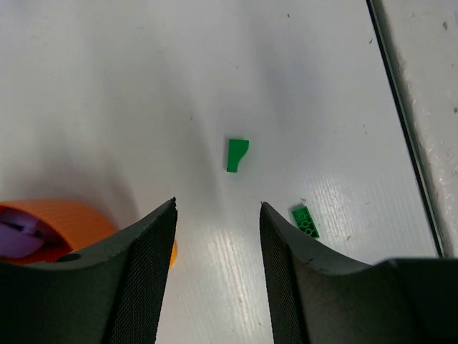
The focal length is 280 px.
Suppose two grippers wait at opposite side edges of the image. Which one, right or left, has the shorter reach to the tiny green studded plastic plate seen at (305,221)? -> Right.
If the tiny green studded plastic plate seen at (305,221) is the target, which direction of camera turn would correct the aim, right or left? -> Right.
